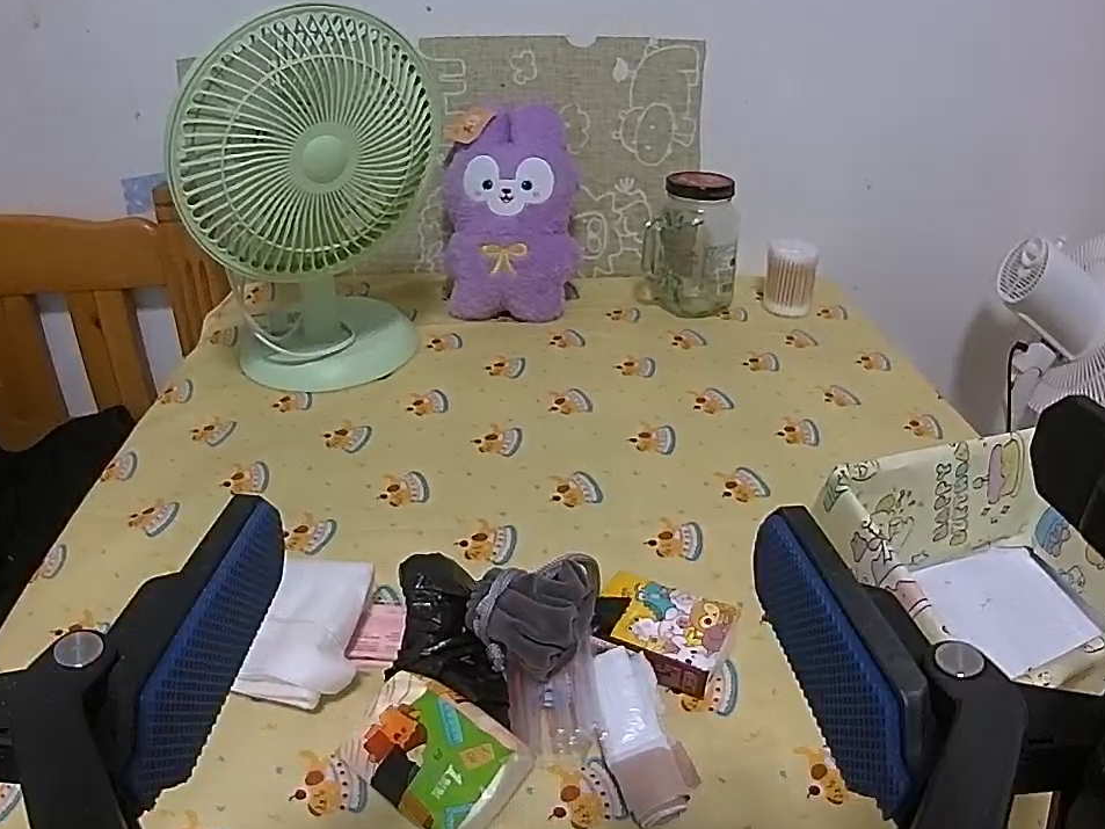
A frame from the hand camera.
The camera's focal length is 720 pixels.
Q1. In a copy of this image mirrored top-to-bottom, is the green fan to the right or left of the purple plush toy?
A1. Left.

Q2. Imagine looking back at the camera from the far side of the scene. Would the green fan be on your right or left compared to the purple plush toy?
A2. Right.

